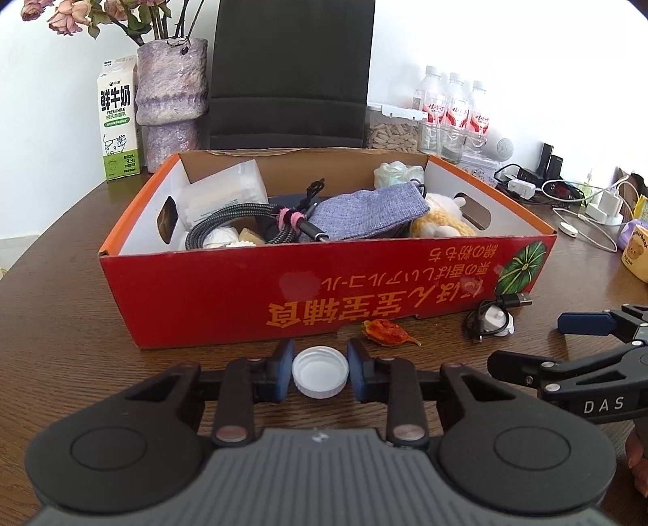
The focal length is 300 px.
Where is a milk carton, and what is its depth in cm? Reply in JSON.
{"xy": [116, 83], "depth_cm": 36.1}
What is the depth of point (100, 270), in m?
0.23
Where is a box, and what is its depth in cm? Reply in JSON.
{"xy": [185, 298], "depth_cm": 14.8}
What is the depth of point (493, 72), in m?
0.51
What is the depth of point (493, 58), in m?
0.49
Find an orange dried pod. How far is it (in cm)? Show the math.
Position in the image: (385, 333)
Opposite edges: (385, 346), (396, 324)
Apparent size = sqrt((396 - 385)**2 + (346 - 324)**2) = 25 px
Actual size ~ 1.6 cm
Depth = focal length * actual size / apparent size = 300 * 1.6 / 25 = 19.2 cm
